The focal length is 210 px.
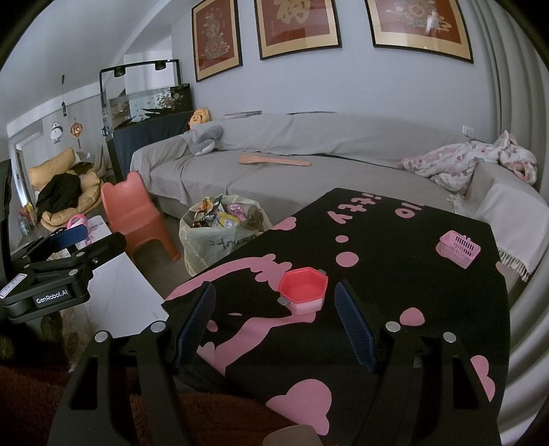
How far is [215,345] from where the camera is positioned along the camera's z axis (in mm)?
247

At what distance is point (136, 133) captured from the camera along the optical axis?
60.93 inches

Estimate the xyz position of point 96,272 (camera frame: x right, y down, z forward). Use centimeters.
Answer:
(-59.5, 14.0, 51.1)

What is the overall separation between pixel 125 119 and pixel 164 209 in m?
1.140

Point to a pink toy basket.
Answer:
(458, 249)

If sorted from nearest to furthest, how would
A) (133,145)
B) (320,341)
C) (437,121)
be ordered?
(320,341) → (437,121) → (133,145)

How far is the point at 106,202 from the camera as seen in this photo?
3.282 feet

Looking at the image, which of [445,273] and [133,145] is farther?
[133,145]

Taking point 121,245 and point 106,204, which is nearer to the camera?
point 121,245

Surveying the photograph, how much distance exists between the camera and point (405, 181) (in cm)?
79.4

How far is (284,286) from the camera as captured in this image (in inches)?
11.63

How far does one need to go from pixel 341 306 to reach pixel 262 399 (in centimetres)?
16.8

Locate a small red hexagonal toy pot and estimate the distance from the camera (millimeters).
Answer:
(304, 290), 289 millimeters

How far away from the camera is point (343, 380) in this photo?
177mm

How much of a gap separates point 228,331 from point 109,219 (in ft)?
4.138

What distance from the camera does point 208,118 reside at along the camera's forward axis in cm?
194.7

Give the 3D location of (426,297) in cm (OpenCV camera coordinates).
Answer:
(22.8, 10.1, 24.8)

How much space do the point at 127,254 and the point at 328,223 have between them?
106.2 centimetres

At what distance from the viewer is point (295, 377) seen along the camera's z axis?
0.191 m
